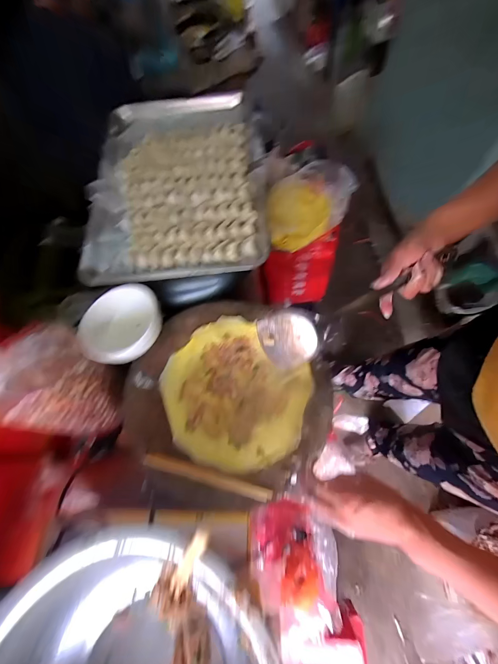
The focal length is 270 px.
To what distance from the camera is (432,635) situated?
2.220ft

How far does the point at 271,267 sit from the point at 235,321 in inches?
20.30

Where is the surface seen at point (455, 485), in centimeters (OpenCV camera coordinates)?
(39.2, 29.2, 51.8)

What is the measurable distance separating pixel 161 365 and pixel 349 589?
1019 mm

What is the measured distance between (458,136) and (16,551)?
4.877 ft

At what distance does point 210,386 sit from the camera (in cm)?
51.6

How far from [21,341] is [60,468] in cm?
27.8

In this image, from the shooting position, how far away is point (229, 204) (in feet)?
2.016

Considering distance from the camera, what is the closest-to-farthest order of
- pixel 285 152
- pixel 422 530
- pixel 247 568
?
pixel 422 530, pixel 247 568, pixel 285 152

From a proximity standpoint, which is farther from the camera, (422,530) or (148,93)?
(148,93)

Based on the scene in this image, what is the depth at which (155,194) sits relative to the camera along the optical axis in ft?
2.083

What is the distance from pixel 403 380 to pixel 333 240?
513 millimetres

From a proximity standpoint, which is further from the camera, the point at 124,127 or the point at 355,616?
the point at 124,127

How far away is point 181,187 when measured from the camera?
67.0cm

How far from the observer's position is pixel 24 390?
0.408m

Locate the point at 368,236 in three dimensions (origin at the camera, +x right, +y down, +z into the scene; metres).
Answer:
(0.618, -0.493, 1.409)

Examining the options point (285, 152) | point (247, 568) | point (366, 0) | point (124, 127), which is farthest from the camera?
point (366, 0)

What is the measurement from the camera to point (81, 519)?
44.2cm

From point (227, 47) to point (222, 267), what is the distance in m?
1.560

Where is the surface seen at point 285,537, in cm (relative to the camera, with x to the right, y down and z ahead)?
(7.3, 41.2, 54.6)

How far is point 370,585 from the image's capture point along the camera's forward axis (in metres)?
0.915

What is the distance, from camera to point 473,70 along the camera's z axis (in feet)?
2.330

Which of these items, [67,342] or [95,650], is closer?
[95,650]
